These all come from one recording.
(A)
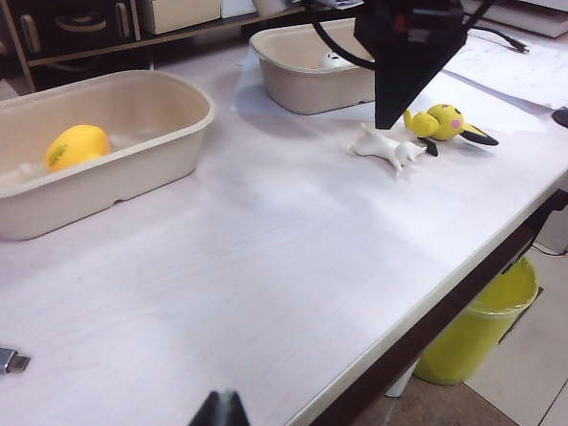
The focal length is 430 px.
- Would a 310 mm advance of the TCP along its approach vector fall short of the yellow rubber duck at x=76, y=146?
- no
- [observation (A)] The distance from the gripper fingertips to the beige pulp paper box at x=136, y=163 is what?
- 222 mm
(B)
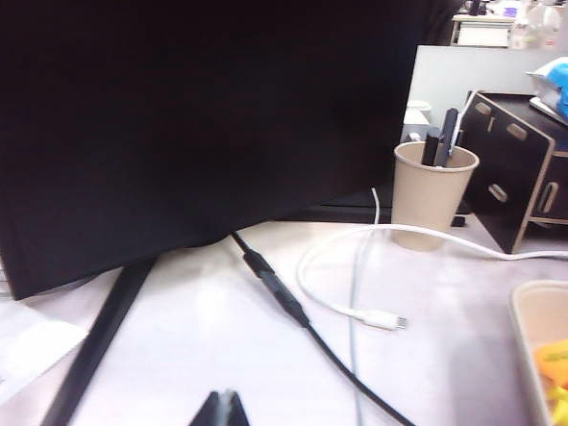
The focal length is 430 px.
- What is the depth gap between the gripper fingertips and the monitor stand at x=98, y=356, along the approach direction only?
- 162 mm
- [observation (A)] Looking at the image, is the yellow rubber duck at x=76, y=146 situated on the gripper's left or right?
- left
